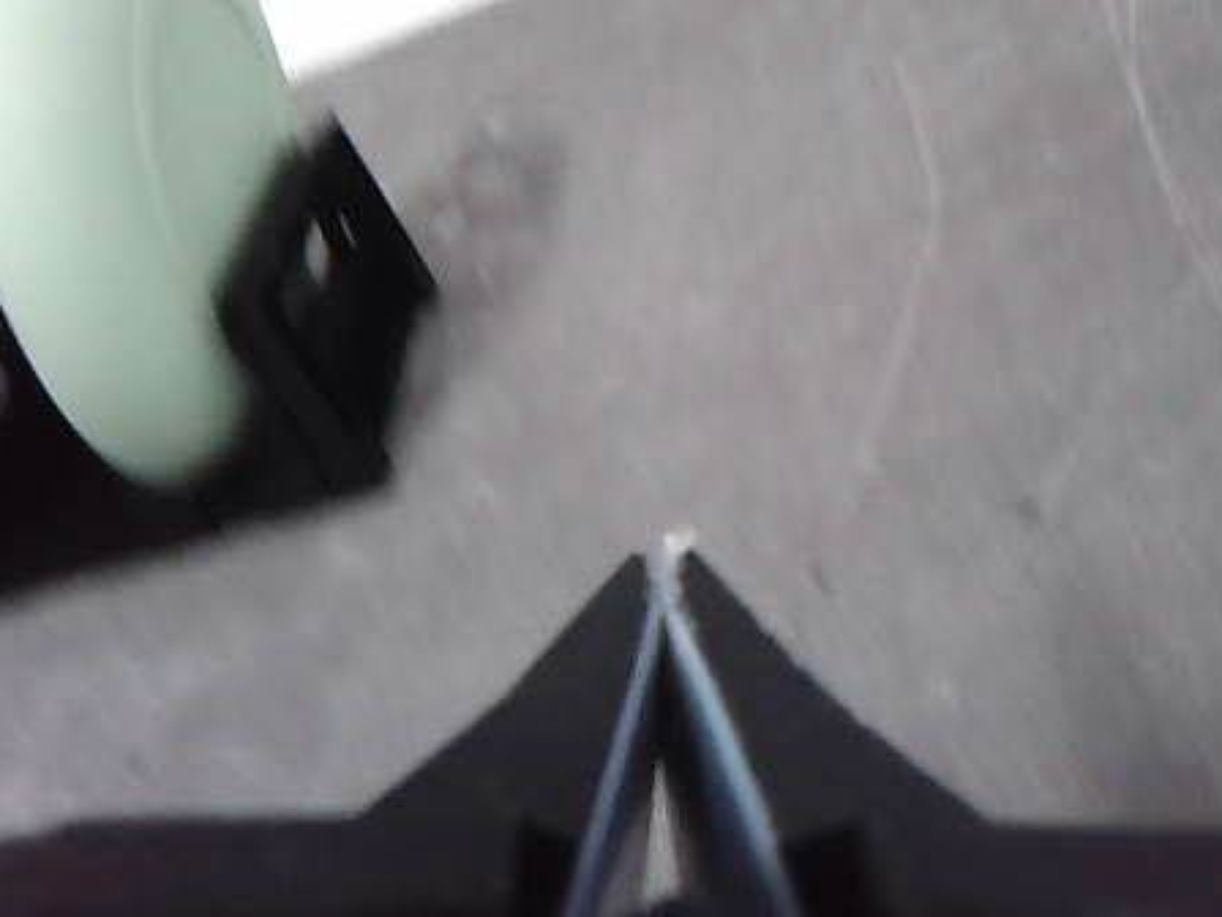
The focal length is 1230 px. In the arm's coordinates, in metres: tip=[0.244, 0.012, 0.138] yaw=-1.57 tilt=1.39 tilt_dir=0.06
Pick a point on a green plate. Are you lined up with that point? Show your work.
Green plate: pixel (115, 129)
Where the gripper would land, going straight down: below the image
Offset right in the image ≈ -0.147 m
Offset up in the image ≈ 0.205 m
Image right, in the arm's axes = (cos(yaw), sin(yaw)) = (cos(-1.57), sin(-1.57)) = (0.001, -1.000)
Image up, in the arm's axes = (-sin(yaw), cos(yaw)) = (1.000, 0.001)
Move = offset right · image right + offset up · image up = -0.147 · (0.001, -1.000) + 0.205 · (1.000, 0.001) = (0.205, 0.147) m
Goal = tip + move = (0.244, 0.012) + (0.205, 0.147) = (0.449, 0.159) m
Length of the move = √(0.205² + 0.147²) = 0.252 m
Lined up (within 0.02 m)? 0.252 ≥ 0.02, so no
